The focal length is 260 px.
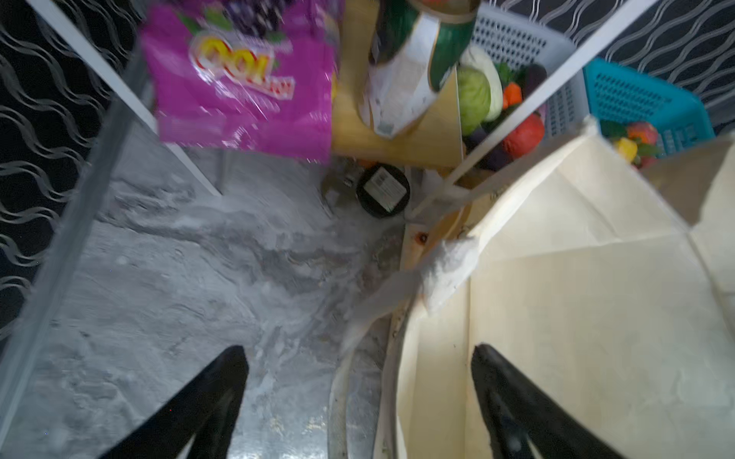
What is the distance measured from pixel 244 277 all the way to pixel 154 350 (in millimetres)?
119

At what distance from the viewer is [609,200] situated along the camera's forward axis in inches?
5.96

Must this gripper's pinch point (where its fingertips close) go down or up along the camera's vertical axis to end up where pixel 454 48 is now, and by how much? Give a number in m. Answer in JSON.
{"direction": "up", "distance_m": 0.151}

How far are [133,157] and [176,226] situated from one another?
0.115m

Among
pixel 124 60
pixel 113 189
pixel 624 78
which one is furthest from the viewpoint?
pixel 624 78

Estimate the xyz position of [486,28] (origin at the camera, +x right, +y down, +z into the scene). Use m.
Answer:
(0.226, -0.314, 0.462)

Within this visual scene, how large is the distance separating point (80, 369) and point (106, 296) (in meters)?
0.072

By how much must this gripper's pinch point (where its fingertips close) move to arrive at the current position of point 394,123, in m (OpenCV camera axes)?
(0.030, -0.126, 0.131)

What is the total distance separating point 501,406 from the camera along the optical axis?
7.8 cm

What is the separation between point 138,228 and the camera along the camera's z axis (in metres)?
0.334

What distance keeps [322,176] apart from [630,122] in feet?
2.155

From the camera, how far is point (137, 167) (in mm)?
355

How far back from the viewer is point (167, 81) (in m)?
0.176

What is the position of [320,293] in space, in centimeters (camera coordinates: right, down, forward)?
(-5.6, 10.2, 35.5)

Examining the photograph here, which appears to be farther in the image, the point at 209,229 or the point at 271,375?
the point at 209,229

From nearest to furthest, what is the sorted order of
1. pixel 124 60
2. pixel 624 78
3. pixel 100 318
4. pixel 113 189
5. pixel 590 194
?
pixel 590 194 → pixel 100 318 → pixel 113 189 → pixel 124 60 → pixel 624 78

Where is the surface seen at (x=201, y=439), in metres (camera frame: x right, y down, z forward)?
(-0.044, 0.058, 0.071)

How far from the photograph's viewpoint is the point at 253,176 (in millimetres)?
382

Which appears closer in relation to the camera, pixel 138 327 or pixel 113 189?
pixel 138 327

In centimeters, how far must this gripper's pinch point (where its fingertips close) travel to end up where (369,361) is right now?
28.3

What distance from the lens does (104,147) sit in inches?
14.53

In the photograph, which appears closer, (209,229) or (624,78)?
(209,229)

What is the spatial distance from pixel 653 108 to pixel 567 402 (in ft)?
1.999

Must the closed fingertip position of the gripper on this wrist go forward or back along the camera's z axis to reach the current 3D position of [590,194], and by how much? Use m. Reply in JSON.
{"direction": "forward", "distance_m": 0.059}

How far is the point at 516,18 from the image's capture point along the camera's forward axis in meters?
0.451

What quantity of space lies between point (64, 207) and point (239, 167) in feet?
0.750

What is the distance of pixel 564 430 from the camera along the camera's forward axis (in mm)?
56
